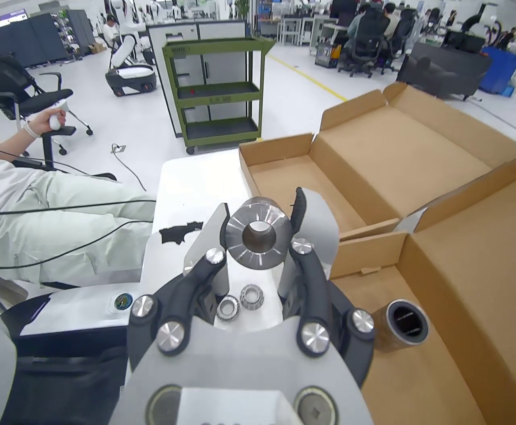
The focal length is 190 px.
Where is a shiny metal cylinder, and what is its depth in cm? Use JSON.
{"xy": [400, 322], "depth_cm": 22.3}
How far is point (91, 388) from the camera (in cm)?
44.8
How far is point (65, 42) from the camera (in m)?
3.881
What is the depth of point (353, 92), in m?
2.512
